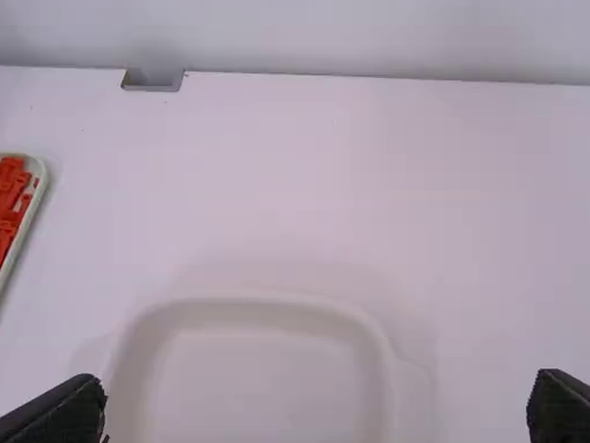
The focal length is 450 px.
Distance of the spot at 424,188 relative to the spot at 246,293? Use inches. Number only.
7.4

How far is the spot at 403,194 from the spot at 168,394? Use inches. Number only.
9.9

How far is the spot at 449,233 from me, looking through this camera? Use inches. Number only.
14.8

